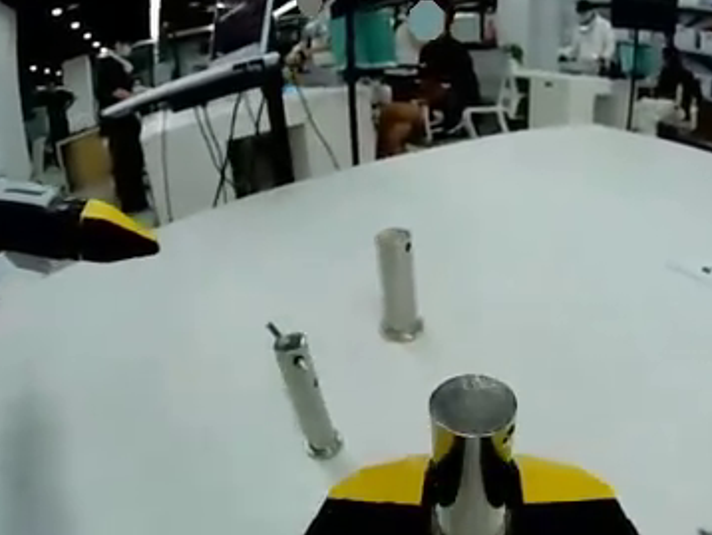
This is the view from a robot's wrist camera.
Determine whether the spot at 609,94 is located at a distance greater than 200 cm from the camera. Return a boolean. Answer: True
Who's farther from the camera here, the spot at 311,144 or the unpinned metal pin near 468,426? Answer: The farther one is the spot at 311,144.
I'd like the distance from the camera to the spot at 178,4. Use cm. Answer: Estimated at 410.4 cm.
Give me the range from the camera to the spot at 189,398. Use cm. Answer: 22.6 cm from the camera.
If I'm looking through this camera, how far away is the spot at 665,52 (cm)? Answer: It's about 353.9 cm away.
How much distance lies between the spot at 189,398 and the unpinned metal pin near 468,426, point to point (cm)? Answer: About 19.1 cm.
